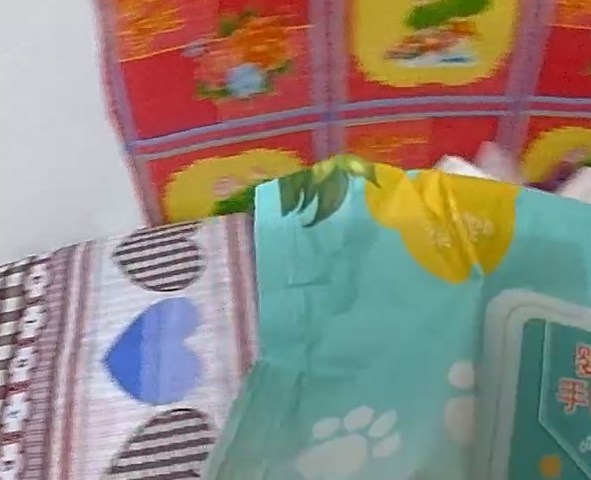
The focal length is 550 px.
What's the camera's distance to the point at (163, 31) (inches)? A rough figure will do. approx. 13 inches
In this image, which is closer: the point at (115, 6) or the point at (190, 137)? the point at (115, 6)
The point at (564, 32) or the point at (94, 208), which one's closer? the point at (564, 32)
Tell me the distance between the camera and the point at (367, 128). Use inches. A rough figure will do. approx. 16 inches
